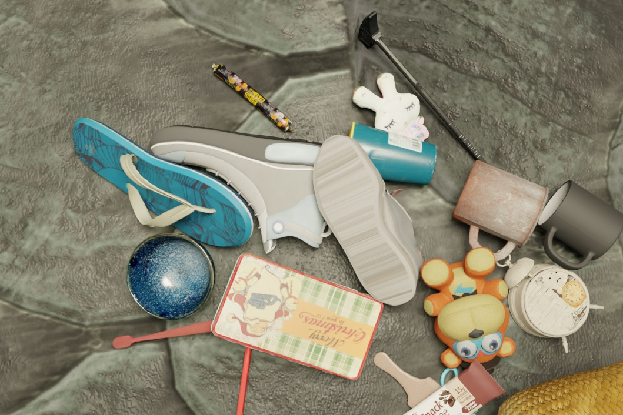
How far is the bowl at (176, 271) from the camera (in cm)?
72.5
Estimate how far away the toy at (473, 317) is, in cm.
72.0
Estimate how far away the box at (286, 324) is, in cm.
71.6
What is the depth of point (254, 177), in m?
0.69
